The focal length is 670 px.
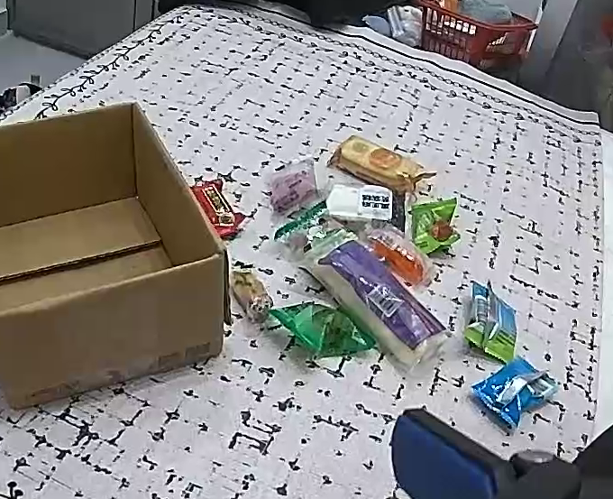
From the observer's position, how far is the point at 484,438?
0.44 meters

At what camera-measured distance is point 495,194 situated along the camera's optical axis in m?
0.67

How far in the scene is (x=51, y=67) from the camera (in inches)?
65.30

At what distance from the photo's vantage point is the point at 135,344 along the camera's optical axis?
402 millimetres

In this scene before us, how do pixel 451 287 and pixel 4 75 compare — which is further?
pixel 4 75

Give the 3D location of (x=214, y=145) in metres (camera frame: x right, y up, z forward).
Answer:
(-0.091, 0.104, 0.661)

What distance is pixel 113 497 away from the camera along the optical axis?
0.36m

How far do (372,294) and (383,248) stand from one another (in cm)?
7.4

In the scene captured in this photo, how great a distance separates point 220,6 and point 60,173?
49.0 centimetres

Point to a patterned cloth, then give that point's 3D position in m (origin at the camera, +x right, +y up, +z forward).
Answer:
(181, 463), at (-0.073, -0.131, 0.391)

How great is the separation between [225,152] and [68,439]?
0.35 metres

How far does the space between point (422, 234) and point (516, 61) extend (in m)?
0.57

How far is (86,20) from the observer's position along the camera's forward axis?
1664mm

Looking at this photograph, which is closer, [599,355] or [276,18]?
[599,355]

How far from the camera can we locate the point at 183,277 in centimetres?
38.5

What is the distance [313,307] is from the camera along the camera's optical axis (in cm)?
46.8

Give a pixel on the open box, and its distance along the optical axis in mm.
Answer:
(83,245), 512 mm

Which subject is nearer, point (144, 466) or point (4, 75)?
point (144, 466)

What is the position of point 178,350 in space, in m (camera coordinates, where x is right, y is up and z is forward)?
(-0.082, -0.066, 0.425)
